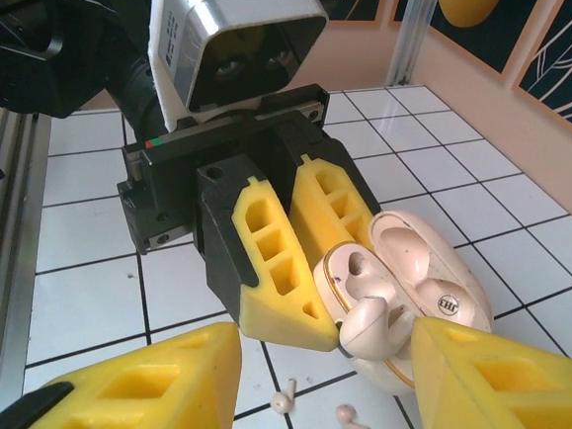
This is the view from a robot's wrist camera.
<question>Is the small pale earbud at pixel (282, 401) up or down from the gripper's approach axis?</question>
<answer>down</answer>
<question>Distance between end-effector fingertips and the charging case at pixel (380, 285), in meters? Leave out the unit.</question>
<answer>0.043</answer>
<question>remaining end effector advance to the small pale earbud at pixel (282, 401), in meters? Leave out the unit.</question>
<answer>0.154</answer>
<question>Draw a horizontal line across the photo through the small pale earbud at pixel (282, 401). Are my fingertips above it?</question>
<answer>yes</answer>
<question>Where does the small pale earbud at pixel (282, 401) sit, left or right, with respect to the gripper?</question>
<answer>left</answer>
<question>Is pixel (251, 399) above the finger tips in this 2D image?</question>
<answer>no</answer>
